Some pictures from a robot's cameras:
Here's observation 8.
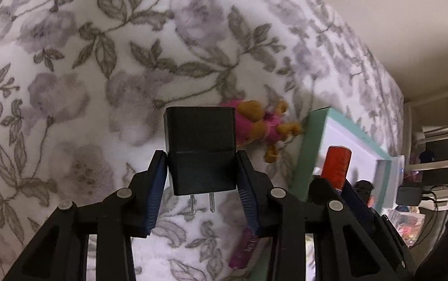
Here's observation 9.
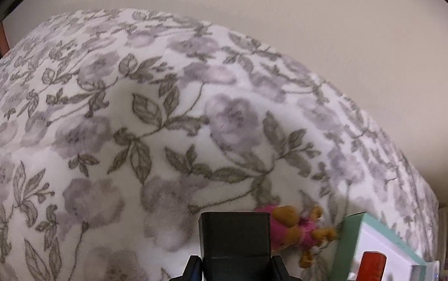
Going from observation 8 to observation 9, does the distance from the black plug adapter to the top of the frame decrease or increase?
Increase.
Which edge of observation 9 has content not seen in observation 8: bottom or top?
Top.
